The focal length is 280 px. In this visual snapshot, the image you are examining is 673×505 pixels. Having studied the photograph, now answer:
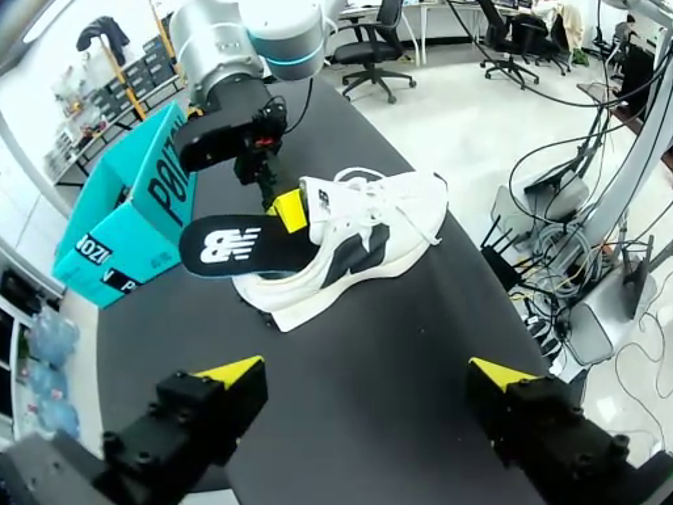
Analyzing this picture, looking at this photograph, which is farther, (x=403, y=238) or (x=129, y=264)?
(x=129, y=264)

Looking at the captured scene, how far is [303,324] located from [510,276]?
35.79 inches

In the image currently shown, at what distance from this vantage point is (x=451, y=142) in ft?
5.184

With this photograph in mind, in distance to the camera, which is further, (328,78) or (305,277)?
(328,78)

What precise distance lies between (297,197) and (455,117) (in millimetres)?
1966

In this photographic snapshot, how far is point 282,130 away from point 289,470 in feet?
1.183

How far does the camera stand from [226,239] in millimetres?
247

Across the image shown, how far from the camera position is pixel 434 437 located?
0.742 feet

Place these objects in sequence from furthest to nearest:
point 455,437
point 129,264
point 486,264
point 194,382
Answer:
point 129,264
point 486,264
point 455,437
point 194,382

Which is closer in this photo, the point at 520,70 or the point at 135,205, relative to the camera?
the point at 135,205

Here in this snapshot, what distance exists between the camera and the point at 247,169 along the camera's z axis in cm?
29.5

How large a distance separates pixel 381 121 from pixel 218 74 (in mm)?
1820

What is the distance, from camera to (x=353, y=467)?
0.742ft

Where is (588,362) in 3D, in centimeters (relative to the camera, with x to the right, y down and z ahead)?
(88.3, 38.3, 61.0)

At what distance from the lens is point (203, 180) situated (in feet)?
1.813

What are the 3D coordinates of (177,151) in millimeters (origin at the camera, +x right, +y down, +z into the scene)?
(-156, -99, 225)

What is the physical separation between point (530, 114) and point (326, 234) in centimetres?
239.5

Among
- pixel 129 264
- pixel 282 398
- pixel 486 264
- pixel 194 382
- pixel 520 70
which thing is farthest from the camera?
pixel 520 70

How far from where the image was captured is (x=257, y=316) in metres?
0.346

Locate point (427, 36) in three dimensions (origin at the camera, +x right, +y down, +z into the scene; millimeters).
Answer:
(1094, -2886, 2670)

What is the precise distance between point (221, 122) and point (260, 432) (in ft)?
1.095

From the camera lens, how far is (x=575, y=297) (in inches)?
28.39

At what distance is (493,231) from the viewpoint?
1.014m
